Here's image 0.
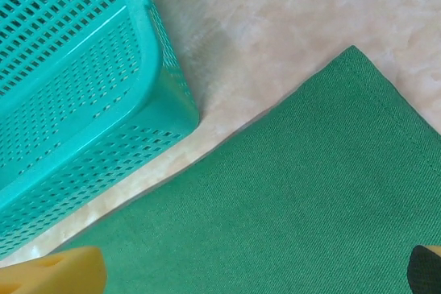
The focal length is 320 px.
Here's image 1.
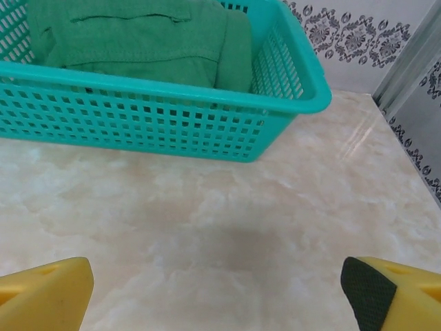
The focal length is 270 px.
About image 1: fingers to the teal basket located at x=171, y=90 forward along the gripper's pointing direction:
12.8cm
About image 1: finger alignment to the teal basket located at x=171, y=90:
left: 3.5cm; up: 3.9cm
